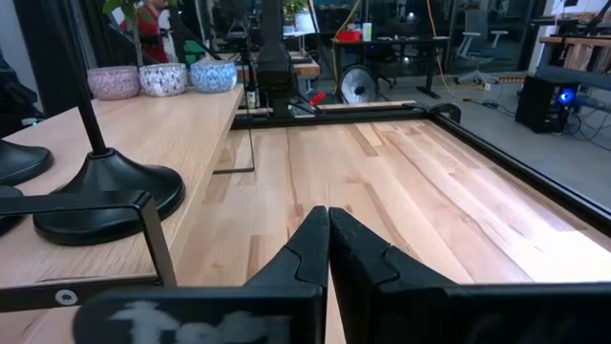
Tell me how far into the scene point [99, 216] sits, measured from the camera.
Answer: about 0.14 meters
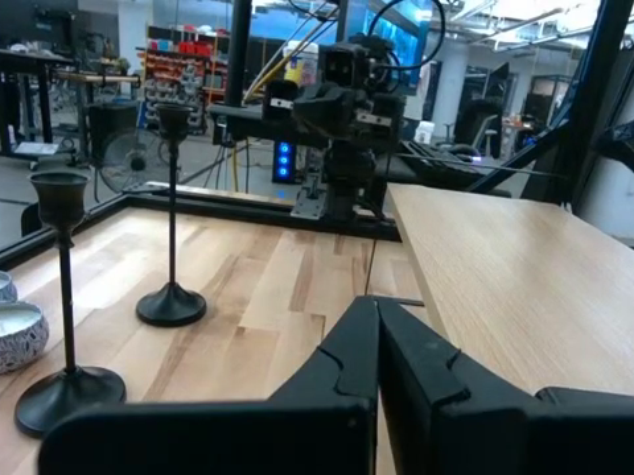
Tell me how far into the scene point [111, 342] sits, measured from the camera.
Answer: about 0.40 meters
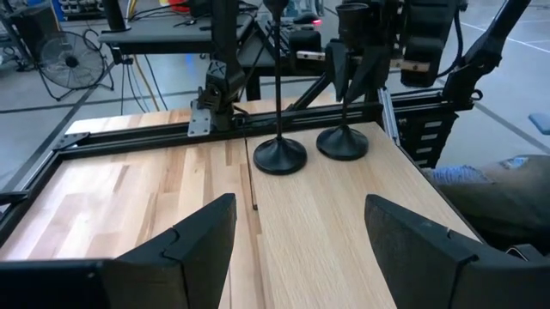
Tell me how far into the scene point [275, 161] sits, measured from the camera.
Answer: about 0.35 meters
